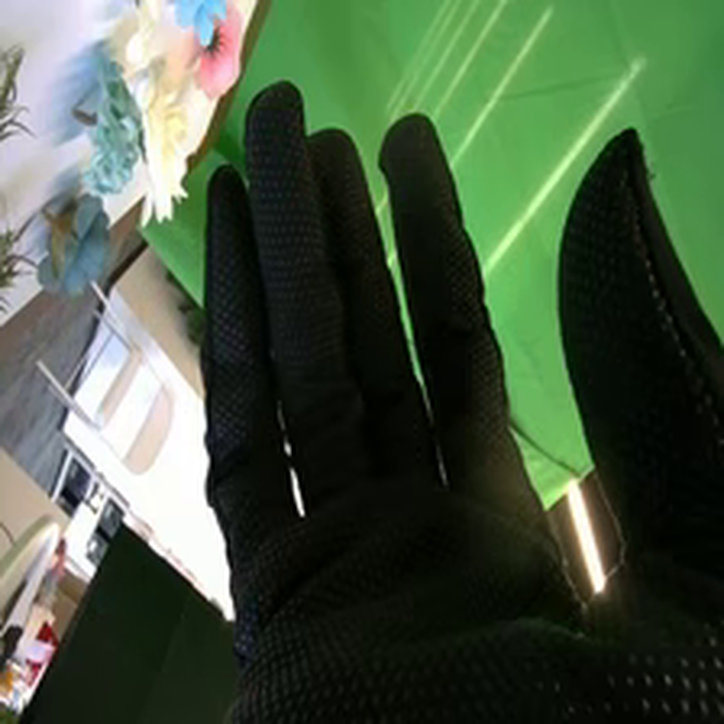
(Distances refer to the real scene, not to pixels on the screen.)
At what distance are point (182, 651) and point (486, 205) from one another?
0.832 meters

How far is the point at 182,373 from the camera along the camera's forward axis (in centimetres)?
297.3

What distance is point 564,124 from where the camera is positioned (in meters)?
0.790

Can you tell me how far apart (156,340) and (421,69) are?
2.728 m

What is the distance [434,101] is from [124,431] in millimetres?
2938

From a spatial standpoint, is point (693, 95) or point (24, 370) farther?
point (24, 370)

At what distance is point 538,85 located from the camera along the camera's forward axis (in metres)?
0.773

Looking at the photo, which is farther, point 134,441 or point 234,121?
point 134,441

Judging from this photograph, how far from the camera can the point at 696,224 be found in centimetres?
78.9

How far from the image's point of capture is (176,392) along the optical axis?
2.975m

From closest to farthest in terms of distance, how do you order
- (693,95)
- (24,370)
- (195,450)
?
(693,95) → (24,370) → (195,450)

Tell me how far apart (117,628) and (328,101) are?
2.337 feet

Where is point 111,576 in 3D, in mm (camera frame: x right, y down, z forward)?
(-471, 228, 671)

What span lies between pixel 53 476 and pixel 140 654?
12.647 ft

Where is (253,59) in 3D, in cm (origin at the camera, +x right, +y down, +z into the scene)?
(-24.5, -36.9, 79.7)

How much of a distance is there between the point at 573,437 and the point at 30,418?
133.01 inches

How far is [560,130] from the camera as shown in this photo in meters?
0.794

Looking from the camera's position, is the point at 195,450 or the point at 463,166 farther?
the point at 195,450

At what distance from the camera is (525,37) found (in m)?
0.752

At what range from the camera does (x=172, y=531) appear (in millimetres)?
3302

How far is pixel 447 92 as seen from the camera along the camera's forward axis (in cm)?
78.5

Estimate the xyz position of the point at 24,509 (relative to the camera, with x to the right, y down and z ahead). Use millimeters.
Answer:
(-1571, 389, 1668)

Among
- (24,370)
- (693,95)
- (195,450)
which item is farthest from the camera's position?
(195,450)
